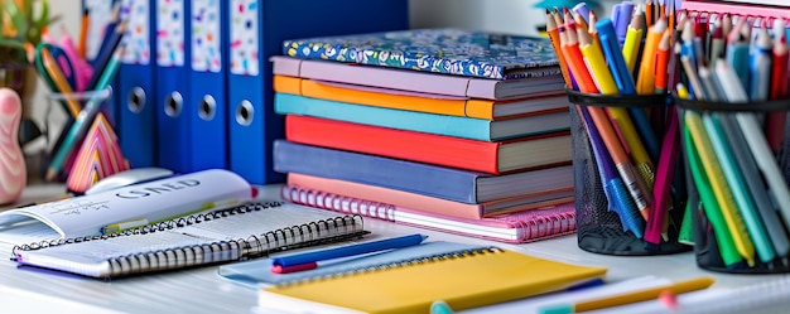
Operator: How much does the pink book seen at (449, 225) measure along its longest side?
Robot: 0.22m
Operator: Depth to the teal book seen at (425, 119), please.
Robot: 1.66m
Operator: Give me the longest visible dimension of the teal book seen at (425, 119).
Robot: 0.22m
